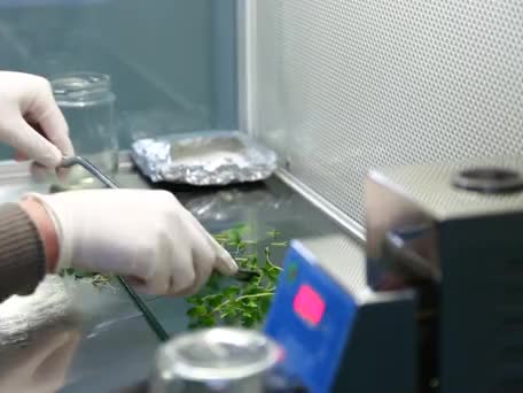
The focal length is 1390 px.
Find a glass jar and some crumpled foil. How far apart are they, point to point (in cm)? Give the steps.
Glass jar: at (88, 122), depth ≈ 148.7 cm
Crumpled foil: at (204, 158), depth ≈ 147.1 cm
Offset across the image ≈ 12.9 cm
Depth offset = 148.7 − 147.1 = 1.6 cm
Distance = √(offset across the image² + depth offset²) = √(12.9² + 1.6²) = 13.0 cm
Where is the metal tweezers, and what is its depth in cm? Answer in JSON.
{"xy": [121, 279], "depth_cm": 117.6}
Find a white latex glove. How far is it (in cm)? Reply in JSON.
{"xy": [134, 238], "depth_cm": 102.7}
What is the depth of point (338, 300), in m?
0.859
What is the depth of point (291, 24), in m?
1.422
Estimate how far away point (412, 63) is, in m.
1.182
